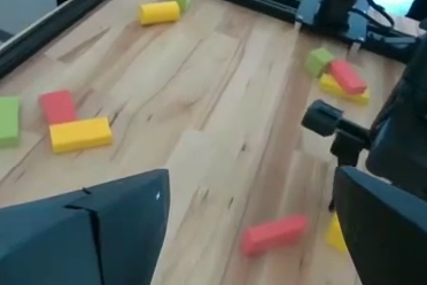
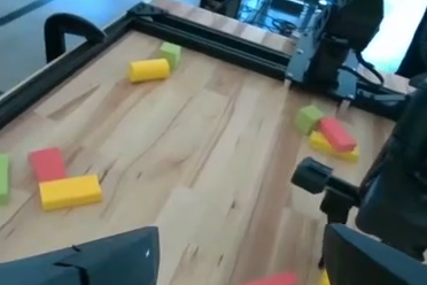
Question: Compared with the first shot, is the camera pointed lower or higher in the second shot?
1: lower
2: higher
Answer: 2

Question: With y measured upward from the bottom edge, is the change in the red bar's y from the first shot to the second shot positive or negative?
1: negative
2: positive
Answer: 1

